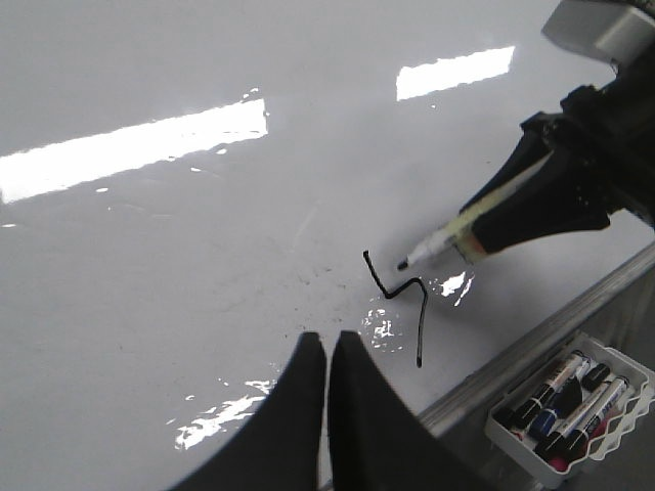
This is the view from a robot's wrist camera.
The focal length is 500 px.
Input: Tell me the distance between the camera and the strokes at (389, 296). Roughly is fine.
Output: about 33 cm
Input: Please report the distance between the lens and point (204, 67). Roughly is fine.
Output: about 32 cm
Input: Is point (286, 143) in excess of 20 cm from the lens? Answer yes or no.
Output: yes
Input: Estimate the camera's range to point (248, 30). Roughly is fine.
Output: about 34 cm
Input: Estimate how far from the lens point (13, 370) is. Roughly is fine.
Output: about 23 cm
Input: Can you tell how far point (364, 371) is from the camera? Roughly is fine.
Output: about 9 cm
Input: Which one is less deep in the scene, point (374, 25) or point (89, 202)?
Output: point (89, 202)
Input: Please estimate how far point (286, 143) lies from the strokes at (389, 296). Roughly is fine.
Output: about 12 cm
